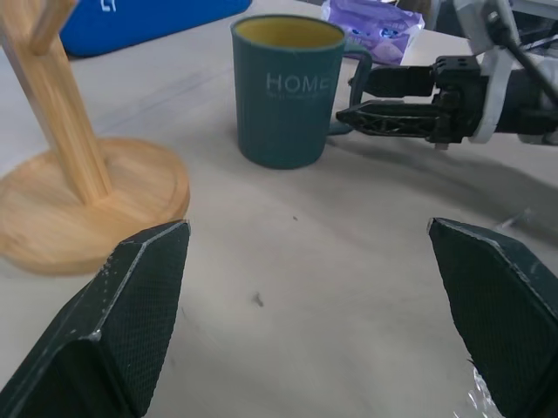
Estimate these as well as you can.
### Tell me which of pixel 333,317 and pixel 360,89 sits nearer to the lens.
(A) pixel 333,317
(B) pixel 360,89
A

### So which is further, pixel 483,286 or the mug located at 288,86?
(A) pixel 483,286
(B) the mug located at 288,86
B

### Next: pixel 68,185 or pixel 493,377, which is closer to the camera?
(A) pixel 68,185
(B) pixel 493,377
B

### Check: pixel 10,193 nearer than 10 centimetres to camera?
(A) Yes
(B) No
B

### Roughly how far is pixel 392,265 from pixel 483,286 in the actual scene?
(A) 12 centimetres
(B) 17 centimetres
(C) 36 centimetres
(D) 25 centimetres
A

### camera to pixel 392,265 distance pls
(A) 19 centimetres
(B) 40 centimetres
A

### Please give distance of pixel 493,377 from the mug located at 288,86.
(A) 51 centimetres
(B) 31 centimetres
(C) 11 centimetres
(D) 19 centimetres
D

